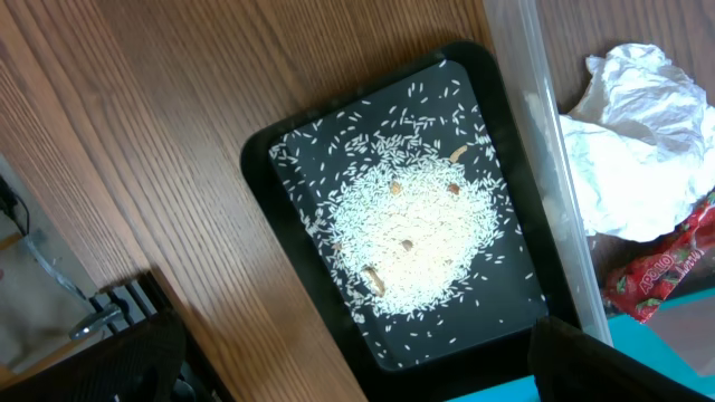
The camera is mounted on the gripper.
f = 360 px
i need the depth for point x=442, y=20
Give it in centimetres. Approximately 26.0 cm.
i need the depth for point x=354, y=72
Give it in centimetres. Approximately 27.5 cm.
i need the depth for point x=483, y=245
Give it in centimetres. Approximately 30.9 cm.
i need the depth for point x=168, y=305
Give it in centimetres. Approximately 34.8 cm.
